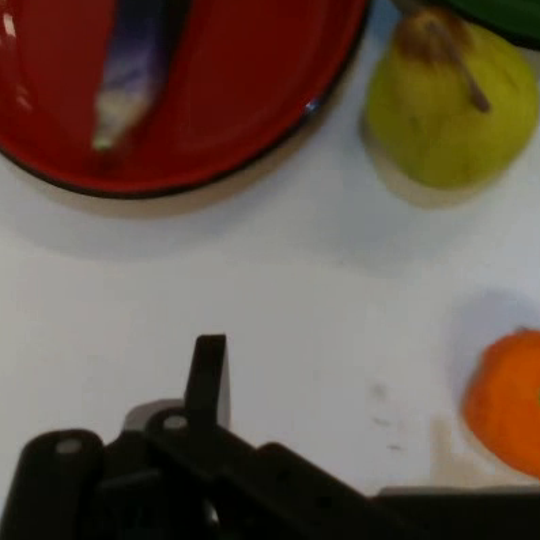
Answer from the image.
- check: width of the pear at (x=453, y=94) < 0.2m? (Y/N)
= Y
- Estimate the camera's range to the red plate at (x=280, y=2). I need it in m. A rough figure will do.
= 0.45
